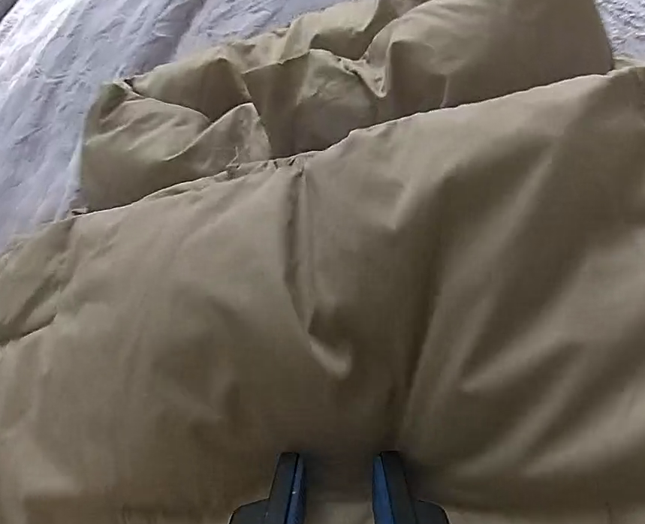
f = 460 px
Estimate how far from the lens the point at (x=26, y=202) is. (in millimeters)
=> 294 mm
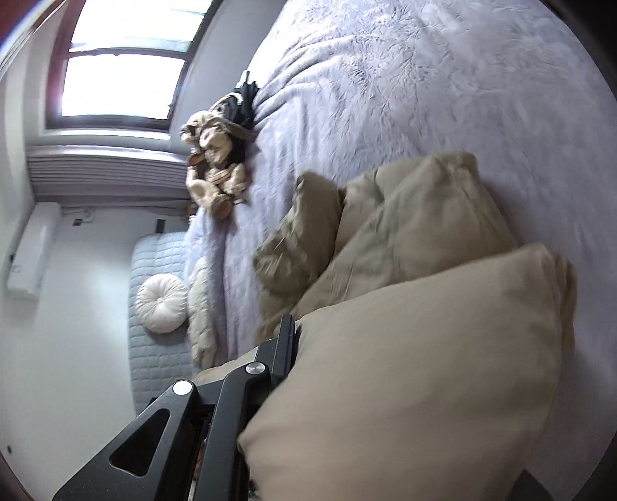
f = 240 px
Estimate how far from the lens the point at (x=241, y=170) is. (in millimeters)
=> 681 mm
